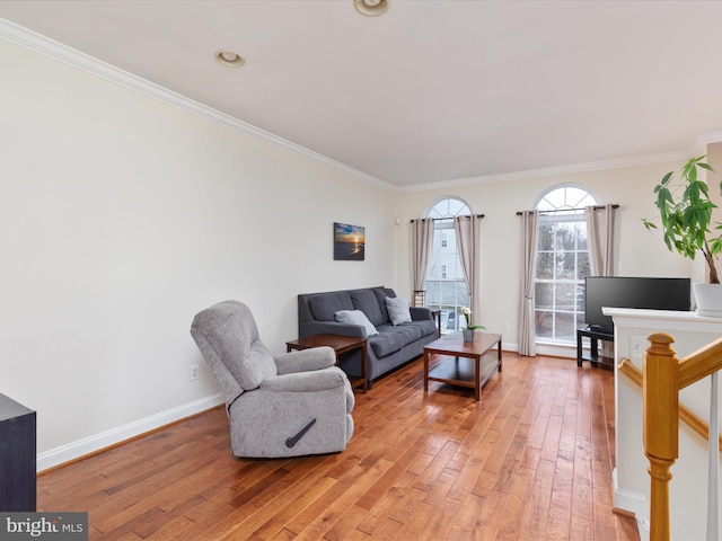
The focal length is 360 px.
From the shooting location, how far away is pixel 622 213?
486cm

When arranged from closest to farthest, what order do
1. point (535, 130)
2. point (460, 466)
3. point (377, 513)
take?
point (377, 513) → point (460, 466) → point (535, 130)

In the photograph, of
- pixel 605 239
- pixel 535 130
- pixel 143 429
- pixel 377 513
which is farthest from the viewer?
pixel 605 239

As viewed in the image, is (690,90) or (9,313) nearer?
(9,313)

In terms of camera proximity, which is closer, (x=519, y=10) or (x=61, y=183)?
(x=519, y=10)

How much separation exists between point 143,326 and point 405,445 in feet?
7.26

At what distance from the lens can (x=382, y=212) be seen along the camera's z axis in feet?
20.3

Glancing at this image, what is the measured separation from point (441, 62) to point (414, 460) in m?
2.76

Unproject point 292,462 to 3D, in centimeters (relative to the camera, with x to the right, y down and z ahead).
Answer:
(-46, 130, 246)

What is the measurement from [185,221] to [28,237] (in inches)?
42.0

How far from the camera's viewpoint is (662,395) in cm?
106

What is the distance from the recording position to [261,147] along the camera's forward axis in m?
3.90

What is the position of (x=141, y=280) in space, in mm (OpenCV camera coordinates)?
(-1713, 75, 2838)

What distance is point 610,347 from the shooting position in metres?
4.89

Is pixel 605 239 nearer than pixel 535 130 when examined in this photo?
No

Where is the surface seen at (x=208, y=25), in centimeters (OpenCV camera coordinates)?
(-91, -146, 216)

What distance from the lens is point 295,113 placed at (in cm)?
338

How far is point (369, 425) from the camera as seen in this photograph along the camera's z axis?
9.93 ft

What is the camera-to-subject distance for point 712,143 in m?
3.92

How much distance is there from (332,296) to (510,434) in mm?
2499

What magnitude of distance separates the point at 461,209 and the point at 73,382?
541 centimetres

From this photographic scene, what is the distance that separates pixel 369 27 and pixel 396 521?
277 cm

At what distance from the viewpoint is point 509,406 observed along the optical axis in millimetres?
3438
